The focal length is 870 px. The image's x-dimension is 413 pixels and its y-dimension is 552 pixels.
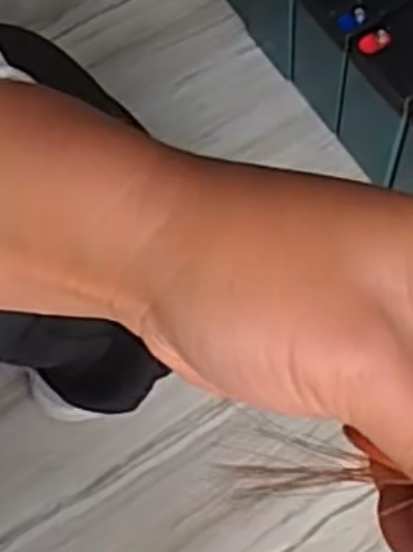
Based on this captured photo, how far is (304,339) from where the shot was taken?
0.200 m

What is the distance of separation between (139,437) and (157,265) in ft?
1.843

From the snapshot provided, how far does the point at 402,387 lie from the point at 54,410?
1.938 ft

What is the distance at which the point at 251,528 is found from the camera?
73.0 centimetres

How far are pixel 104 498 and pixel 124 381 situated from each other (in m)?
0.153

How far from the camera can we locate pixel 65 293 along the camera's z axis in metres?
0.245

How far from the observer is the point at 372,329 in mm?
201

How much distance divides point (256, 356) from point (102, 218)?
52 millimetres

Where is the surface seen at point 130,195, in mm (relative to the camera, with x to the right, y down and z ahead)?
(-19, -20, 217)

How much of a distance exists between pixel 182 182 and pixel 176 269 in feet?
0.076

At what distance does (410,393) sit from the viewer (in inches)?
8.01

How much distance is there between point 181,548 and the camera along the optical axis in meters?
0.731

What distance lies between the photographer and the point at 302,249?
202mm

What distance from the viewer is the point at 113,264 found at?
0.222 m

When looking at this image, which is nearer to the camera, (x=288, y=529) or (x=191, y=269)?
(x=191, y=269)

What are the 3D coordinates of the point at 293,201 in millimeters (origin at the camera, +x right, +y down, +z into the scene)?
(21, -18, 211)

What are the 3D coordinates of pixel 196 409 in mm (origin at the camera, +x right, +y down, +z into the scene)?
(-8, 109, 754)

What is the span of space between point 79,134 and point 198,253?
5.1 centimetres

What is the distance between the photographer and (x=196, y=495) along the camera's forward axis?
742 mm
